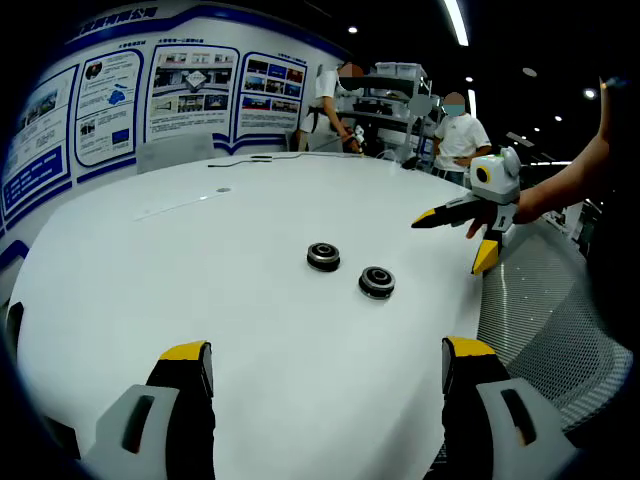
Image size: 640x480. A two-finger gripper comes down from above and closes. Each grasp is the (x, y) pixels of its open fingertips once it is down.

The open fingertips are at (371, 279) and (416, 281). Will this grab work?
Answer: No

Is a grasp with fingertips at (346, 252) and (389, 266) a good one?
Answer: No

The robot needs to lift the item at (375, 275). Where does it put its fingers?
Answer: [[351, 276], [400, 293]]

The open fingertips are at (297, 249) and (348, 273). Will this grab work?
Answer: Yes

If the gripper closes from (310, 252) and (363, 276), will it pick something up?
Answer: No

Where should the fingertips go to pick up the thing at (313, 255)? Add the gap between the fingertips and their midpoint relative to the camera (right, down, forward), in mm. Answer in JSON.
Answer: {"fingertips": [[299, 256], [347, 263]], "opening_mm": 65, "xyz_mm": [-1, 20, 282]}

